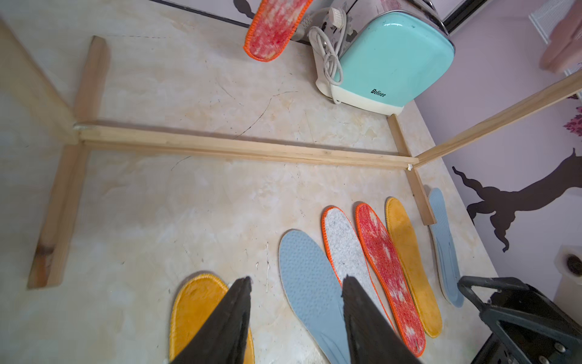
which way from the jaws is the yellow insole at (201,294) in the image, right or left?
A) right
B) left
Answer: B
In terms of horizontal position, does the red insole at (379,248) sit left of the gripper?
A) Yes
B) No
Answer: B
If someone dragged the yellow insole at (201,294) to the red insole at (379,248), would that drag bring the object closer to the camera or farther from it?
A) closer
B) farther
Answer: B
